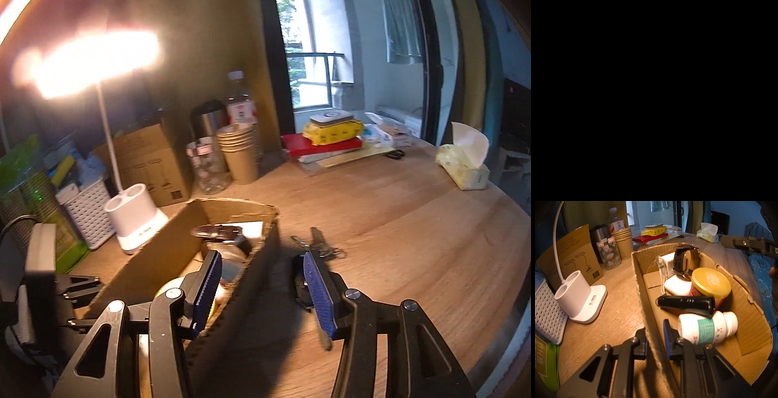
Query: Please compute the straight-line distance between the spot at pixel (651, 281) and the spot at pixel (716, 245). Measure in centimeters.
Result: 48 cm
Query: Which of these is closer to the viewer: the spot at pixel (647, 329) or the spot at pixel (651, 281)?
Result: the spot at pixel (647, 329)
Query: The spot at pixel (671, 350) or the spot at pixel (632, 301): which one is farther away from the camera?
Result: the spot at pixel (632, 301)
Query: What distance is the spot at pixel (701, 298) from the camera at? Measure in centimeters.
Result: 9 cm
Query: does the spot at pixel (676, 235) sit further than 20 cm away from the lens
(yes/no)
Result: yes
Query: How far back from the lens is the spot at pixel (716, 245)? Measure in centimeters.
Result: 38 cm
